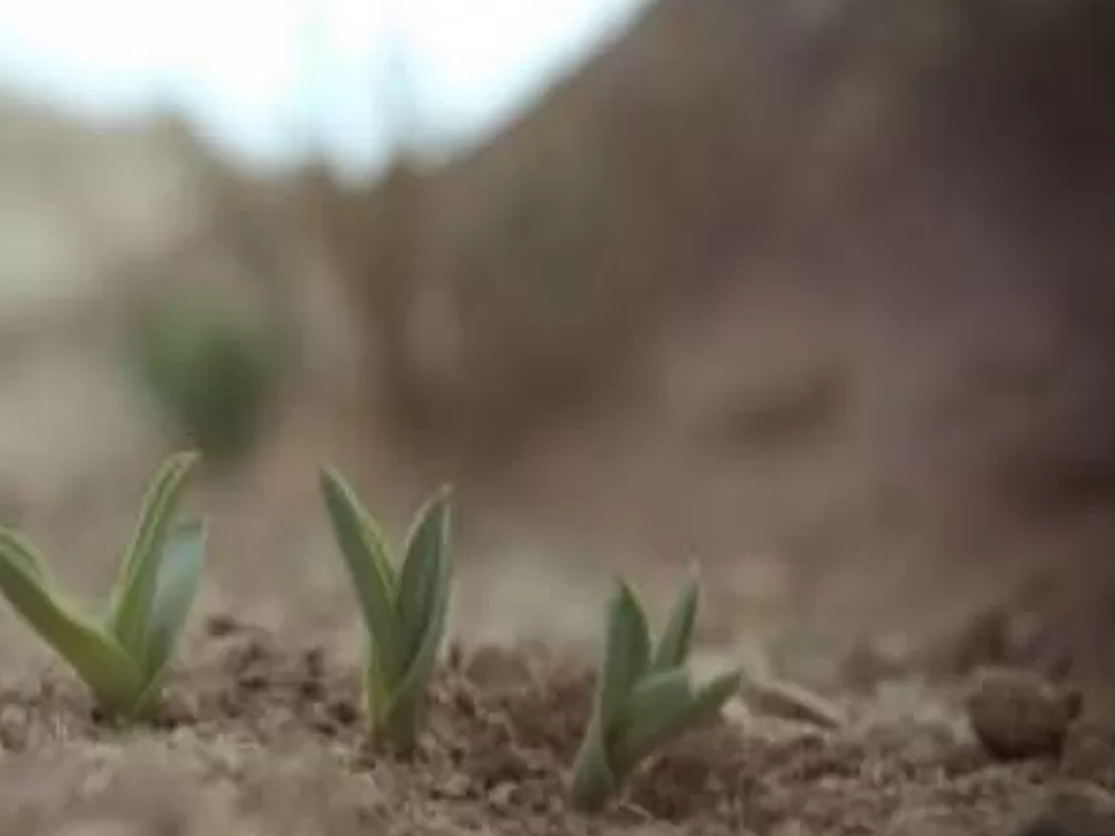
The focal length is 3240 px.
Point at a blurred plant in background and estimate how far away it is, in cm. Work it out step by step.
Location: (213, 370)
Endpoints: (167, 294), (256, 448)
Span in the image = √((256 − 167)² + (448 − 294)²) = 178 px
Physical span ≈ 5.9 cm
Distance from the camera = focal length × physical span / span in the image = 3240 × 5.9 / 178 = 107.4 cm
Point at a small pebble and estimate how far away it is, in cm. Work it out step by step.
Location: (1021, 715)
Endpoints: (966, 704), (1072, 723)
Span in the image = √((1072 − 966)² + (723 − 704)²) = 108 px
Physical span ≈ 1.7 cm
Distance from the camera = focal length × physical span / span in the image = 3240 × 1.7 / 108 = 51.0 cm
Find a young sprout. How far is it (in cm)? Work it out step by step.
Location: (397, 605)
Endpoints: (340, 476), (408, 753)
Span in the image = √((408 − 340)² + (753 − 476)²) = 285 px
Physical span ≈ 4.3 cm
Distance from the camera = focal length × physical span / span in the image = 3240 × 4.3 / 285 = 48.9 cm
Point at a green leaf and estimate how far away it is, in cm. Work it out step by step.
Location: (423, 618)
Endpoints: (401, 747), (444, 491)
Span in the image = √((444 − 401)² + (747 − 491)²) = 260 px
Physical span ≈ 3.9 cm
Distance from the camera = focal length × physical span / span in the image = 3240 × 3.9 / 260 = 48.6 cm
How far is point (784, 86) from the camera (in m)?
0.942
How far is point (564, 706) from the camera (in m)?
0.527
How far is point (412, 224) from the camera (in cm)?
103.8
